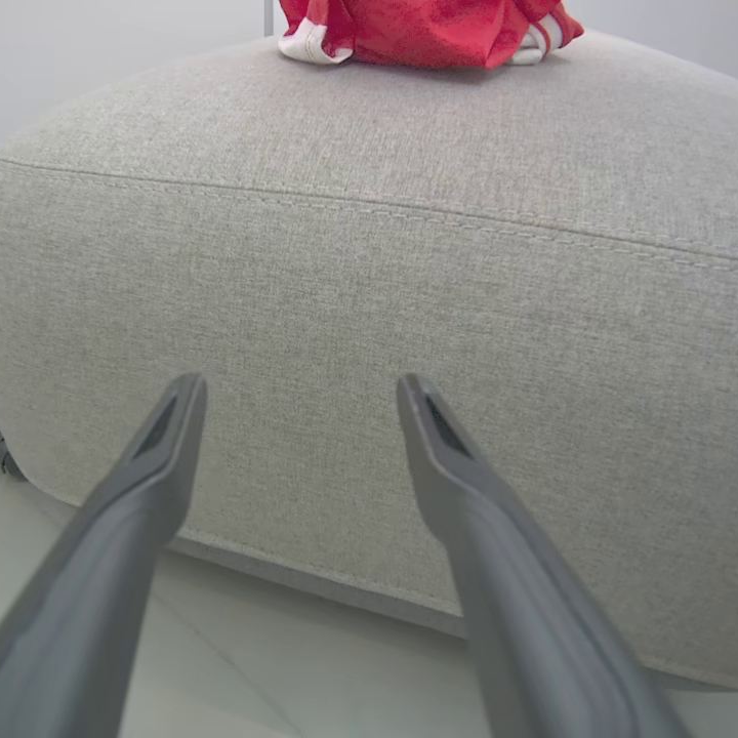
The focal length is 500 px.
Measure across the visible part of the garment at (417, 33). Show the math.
Actual size ≈ 17.6 cm
Edge pixels: (286, 33), (581, 33)
Size in the image = 581 − 286 = 295 px
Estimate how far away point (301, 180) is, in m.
0.211
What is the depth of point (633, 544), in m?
0.213
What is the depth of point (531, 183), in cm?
19.6
